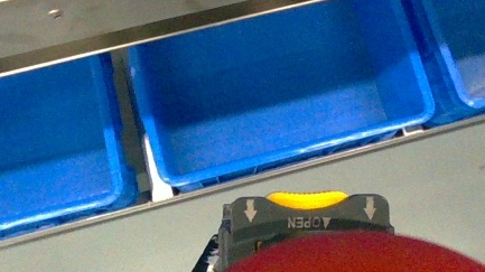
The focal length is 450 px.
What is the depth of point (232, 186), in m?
0.80
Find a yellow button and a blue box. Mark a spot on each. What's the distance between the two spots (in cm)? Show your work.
Yellow button: at (327, 197), depth ≈ 13.2 cm
Blue box: at (248, 96), depth ≈ 79.8 cm
Gap across the image ≈ 11.5 cm
Depth gap = 79.8 − 13.2 = 66.6 cm
Straight-line distance = √(gap across the image² + depth gap²) = √(11.5² + 66.6²) = 67.6 cm
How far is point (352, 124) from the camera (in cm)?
78.0
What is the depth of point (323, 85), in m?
0.81
